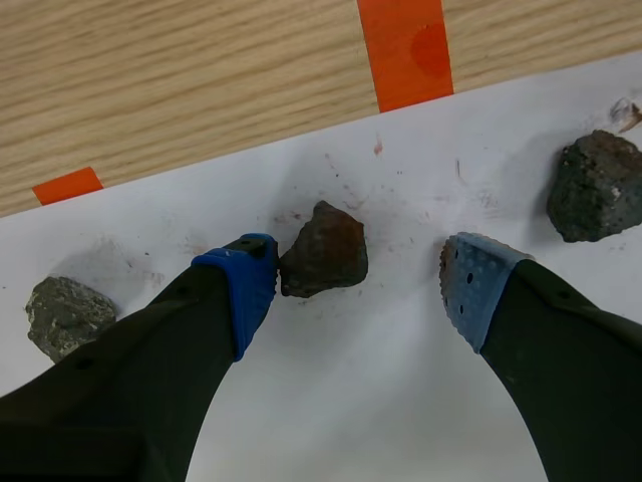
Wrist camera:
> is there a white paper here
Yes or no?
Yes
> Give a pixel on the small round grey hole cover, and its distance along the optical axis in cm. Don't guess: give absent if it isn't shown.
absent
